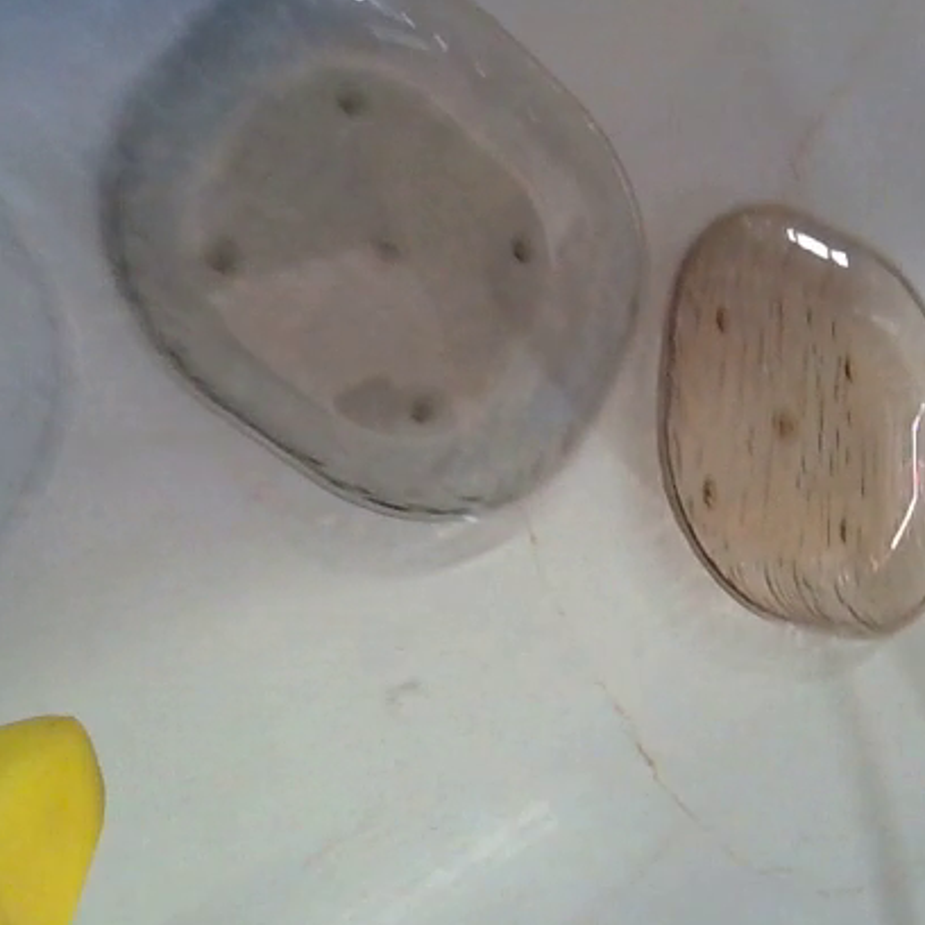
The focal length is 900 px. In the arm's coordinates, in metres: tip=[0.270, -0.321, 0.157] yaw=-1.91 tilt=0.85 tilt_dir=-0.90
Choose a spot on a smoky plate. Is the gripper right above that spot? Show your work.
Smoky plate: at (379, 227)
Going straight down, the gripper lands at: (214, 698)
Gap right in the image: about 0.036 m
Gap up in the image: about 0.126 m
Image right, in the arm's axes = (cos(yaw), sin(yaw)) = (cos(-1.91), sin(-1.91)) = (-0.333, -0.943)
Image up, in the arm's axes = (-sin(yaw), cos(yaw)) = (0.943, -0.333)
Move = gap right * image right + gap up * image up = 0.036 * (-0.333, -0.943) + 0.126 * (0.943, -0.333) = (0.107, -0.076) m
Target = tip + move = (0.270, -0.321) + (0.107, -0.076) = (0.377, -0.397) m
Length of the move = sqrt(0.107^2 + (-0.076)^2) = 0.131 m
Lined up (within 0.02 m)? 0.131 >= 0.02, so no
